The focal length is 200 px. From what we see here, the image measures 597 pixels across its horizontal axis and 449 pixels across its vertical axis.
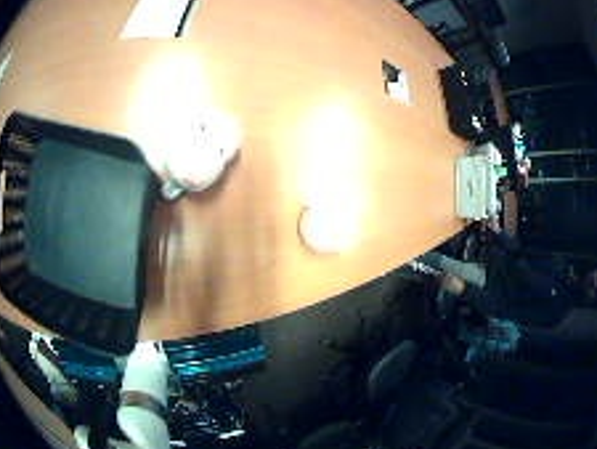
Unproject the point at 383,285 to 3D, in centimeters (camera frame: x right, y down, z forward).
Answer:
(79.6, 59.7, 175.3)

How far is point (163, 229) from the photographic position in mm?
329

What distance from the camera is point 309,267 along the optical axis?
18.87 inches

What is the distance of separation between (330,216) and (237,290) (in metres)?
0.247

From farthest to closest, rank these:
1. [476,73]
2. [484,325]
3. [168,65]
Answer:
[476,73] → [484,325] → [168,65]

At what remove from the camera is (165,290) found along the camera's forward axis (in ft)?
1.108

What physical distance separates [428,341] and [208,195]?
2221mm

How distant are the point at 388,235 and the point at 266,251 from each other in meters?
0.407

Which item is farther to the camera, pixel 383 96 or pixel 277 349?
pixel 277 349

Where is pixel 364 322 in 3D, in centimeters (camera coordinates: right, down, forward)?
(57.6, 89.8, 163.1)

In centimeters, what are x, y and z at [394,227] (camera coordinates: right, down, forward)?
(31.9, 1.3, 61.9)

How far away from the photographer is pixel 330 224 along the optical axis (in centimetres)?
36.9

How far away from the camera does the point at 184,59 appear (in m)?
0.295

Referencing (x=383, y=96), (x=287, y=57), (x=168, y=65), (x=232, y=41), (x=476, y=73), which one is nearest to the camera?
(x=168, y=65)

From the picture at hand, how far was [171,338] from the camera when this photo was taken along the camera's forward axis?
1.125ft

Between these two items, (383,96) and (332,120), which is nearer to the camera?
(332,120)

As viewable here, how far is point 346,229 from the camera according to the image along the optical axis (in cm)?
37.6

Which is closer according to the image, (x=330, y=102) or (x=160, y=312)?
(x=160, y=312)

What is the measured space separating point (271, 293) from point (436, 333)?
195.3 cm

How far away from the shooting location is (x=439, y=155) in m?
0.762

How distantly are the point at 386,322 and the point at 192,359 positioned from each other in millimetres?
1966

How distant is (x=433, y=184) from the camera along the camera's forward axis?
0.742 metres

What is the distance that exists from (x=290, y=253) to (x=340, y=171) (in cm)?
24.6
